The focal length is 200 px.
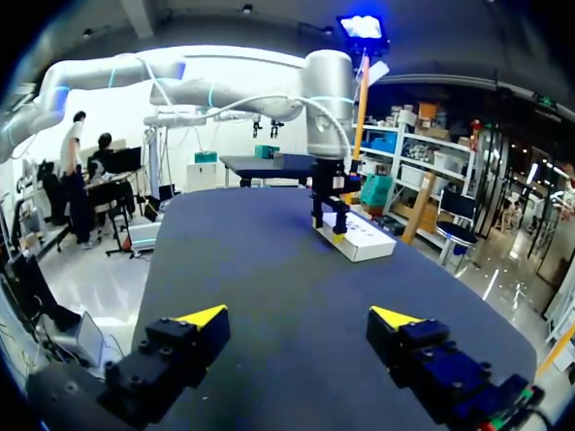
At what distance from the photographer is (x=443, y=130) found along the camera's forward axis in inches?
69.48

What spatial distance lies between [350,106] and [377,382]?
1.549ft

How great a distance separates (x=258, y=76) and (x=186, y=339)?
366.3cm

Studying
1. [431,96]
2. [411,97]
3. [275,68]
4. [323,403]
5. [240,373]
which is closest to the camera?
[323,403]

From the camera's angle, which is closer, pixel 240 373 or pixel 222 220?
pixel 240 373

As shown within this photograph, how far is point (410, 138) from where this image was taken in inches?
92.57

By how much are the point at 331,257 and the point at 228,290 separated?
9.70 inches

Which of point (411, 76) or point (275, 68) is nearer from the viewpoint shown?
point (411, 76)

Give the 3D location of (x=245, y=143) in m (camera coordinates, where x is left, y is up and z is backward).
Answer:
(0.686, 1.190, -3.146)

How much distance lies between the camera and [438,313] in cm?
28.3

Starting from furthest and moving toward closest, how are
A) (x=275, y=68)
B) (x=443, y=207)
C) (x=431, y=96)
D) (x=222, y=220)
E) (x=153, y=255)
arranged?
(x=275, y=68)
(x=431, y=96)
(x=443, y=207)
(x=222, y=220)
(x=153, y=255)

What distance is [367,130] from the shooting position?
10.790 feet

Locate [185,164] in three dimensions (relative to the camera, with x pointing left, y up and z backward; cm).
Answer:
(161.2, 82.9, -287.1)

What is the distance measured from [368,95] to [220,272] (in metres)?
4.21

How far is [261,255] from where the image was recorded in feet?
1.44

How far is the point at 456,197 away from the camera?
1.19 metres

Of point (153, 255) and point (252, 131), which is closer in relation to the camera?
point (153, 255)

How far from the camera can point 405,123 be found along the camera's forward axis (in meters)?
2.29

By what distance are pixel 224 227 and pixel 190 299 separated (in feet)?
0.92

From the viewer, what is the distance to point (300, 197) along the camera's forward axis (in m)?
0.90

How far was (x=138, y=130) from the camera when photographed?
7.476ft

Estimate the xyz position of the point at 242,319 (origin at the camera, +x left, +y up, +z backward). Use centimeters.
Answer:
(6.8, -15.3, -26.8)

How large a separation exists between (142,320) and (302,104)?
48.4 centimetres
